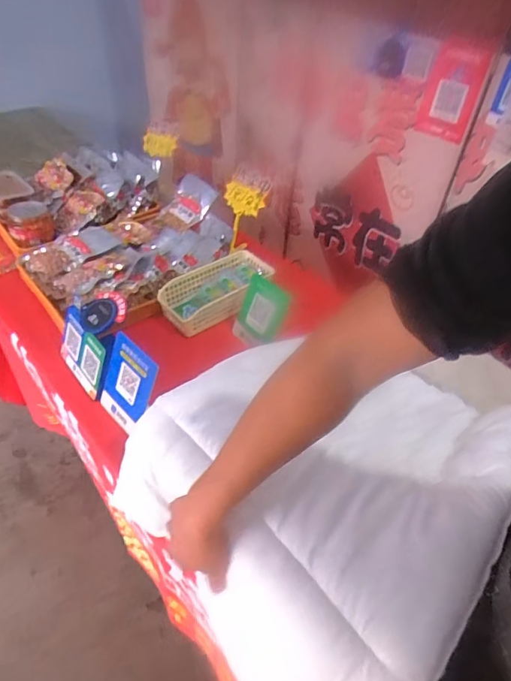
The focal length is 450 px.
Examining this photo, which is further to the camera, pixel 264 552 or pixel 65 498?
pixel 65 498

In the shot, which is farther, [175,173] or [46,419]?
[175,173]

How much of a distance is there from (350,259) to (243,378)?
31.45 inches

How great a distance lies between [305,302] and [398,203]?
0.383 meters

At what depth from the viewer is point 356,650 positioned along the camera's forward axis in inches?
19.25

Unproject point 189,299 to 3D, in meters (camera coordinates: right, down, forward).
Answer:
(-0.159, -0.098, 1.097)

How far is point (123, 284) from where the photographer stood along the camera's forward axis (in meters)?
1.064

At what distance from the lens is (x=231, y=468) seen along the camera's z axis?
1.617 ft

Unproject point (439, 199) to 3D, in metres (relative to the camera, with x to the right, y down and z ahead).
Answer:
(0.459, -0.353, 1.135)

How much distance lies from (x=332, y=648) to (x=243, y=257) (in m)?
0.877

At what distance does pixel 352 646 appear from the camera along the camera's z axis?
0.492 meters

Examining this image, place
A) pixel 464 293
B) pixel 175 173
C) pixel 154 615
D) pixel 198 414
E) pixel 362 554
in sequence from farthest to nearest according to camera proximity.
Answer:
pixel 175 173 > pixel 154 615 > pixel 198 414 > pixel 362 554 > pixel 464 293

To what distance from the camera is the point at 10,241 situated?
1230 millimetres

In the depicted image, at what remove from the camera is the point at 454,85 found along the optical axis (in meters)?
1.001

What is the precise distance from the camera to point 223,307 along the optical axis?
3.521ft

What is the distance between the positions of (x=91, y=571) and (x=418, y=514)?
1.104m

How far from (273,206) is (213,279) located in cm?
56.6

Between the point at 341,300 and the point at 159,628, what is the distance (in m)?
1.068

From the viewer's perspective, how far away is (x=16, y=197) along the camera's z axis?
1.291m

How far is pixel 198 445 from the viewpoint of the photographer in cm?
65.7

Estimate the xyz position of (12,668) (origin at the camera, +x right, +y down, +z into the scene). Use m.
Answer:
(-0.607, 0.820, 1.133)

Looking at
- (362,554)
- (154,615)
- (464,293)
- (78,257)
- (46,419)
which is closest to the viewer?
(464,293)

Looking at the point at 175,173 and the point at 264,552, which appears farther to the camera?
the point at 175,173
